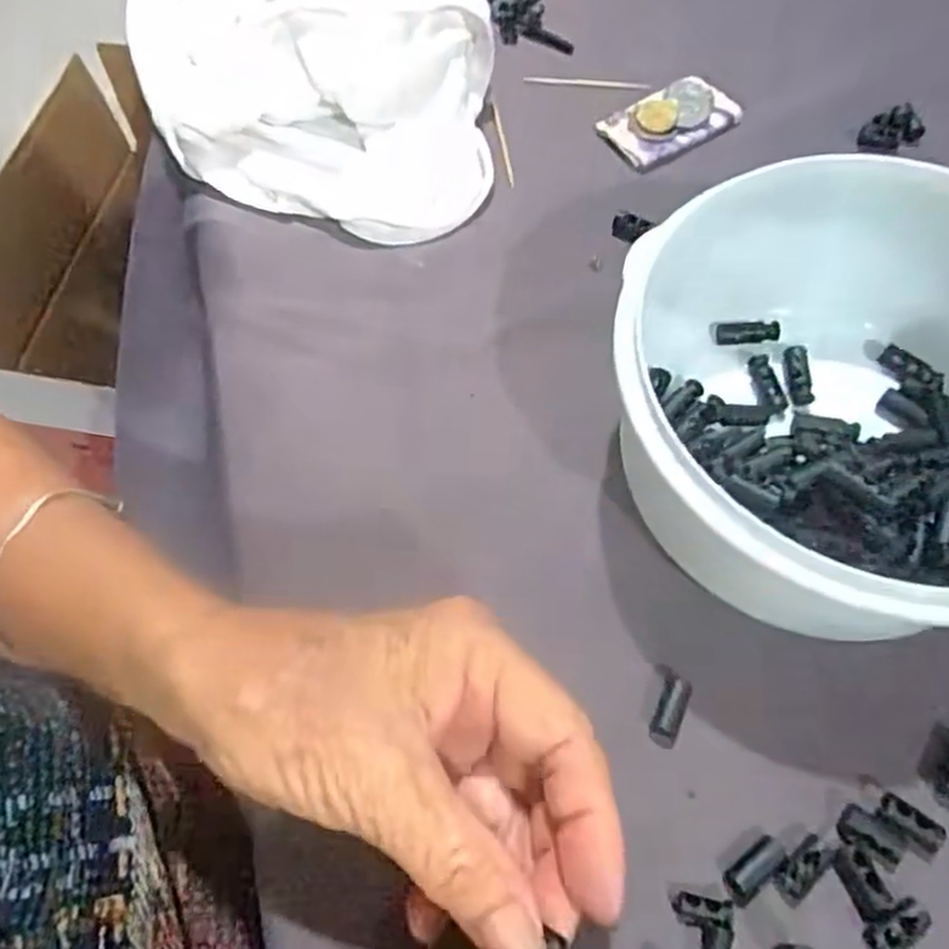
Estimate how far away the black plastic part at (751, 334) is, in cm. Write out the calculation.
Edges: (713, 335), (780, 331)
Physical span ≈ 2.8 cm
Span in the image = √((780 − 713)² + (335 − 331)²) = 67 px
Focal length ≈ 780 px
Distance = focal length × physical span / span in the image = 780 × 2.8 / 67 = 32.6 cm
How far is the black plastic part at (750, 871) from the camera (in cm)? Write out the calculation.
Edges: (729, 894), (781, 843)
Physical span ≈ 2.2 cm
Span in the image = √((781 − 729)² + (894 − 843)²) = 73 px
Distance = focal length × physical span / span in the image = 780 × 2.2 / 73 = 23.5 cm
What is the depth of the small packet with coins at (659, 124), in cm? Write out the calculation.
Edges: (613, 150), (724, 92)
Physical span ≈ 6.1 cm
Span in the image = √((724 − 613)² + (150 − 92)²) = 125 px
Distance = focal length × physical span / span in the image = 780 × 6.1 / 125 = 38.1 cm
